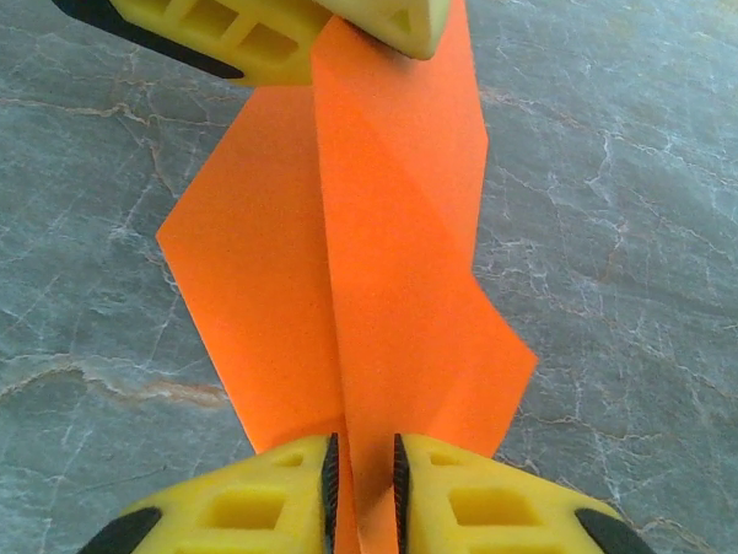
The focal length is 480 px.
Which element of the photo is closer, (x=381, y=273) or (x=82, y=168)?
(x=381, y=273)

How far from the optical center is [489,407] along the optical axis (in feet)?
0.433

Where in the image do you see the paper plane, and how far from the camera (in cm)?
(387, 268), 9.9 cm

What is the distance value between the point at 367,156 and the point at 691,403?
13.7 centimetres

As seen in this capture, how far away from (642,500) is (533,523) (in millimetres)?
92

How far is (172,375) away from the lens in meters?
0.122

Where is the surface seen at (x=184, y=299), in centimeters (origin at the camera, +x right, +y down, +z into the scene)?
(-5.1, 0.6, 13.3)

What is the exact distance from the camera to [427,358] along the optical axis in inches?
4.29

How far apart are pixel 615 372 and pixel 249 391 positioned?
11.4 cm

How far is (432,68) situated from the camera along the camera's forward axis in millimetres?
109

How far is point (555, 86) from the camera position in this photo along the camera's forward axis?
0.785ft

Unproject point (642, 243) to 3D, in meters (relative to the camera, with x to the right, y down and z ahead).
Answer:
(0.109, -0.013, 0.191)

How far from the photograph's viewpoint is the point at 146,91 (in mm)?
173

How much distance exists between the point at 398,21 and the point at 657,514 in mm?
142

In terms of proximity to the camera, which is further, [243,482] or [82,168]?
[82,168]

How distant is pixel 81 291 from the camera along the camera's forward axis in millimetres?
128

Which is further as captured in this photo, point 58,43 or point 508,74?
point 508,74

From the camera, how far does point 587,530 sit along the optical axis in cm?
6.0
